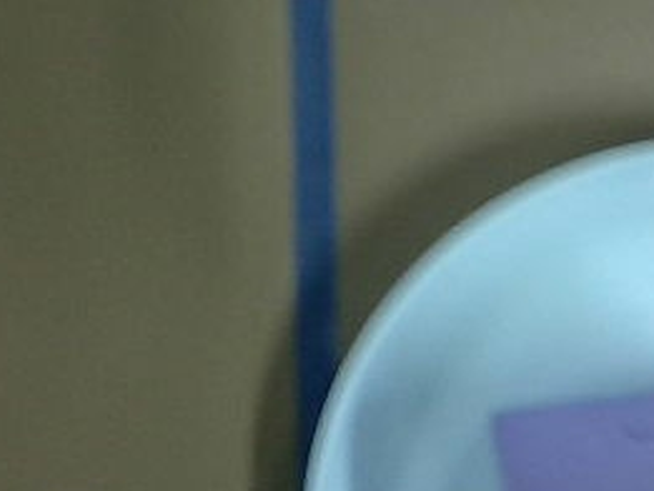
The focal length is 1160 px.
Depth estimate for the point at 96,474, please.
About 11.7 inches
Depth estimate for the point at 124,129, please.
About 10.8 inches
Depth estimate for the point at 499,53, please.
About 10.5 inches
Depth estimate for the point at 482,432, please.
About 11.2 inches
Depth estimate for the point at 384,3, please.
About 10.5 inches
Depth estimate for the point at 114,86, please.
About 10.7 inches
